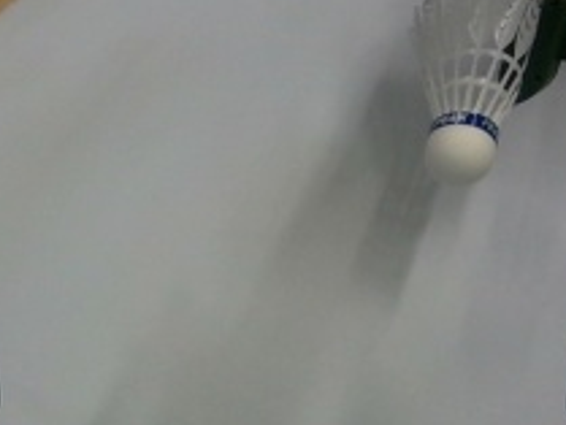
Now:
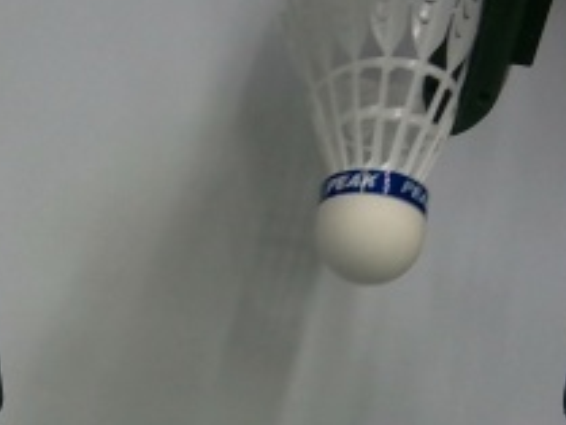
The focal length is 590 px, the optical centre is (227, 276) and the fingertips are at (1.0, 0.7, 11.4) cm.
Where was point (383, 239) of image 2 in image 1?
[468, 151]
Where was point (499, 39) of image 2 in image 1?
[549, 42]
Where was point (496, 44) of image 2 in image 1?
[547, 45]
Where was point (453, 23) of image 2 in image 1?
[519, 29]
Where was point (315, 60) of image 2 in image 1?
[431, 56]
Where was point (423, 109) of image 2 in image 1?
[498, 79]
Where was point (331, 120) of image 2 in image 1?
[439, 87]
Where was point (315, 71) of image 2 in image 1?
[431, 62]
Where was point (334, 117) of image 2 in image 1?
[441, 85]
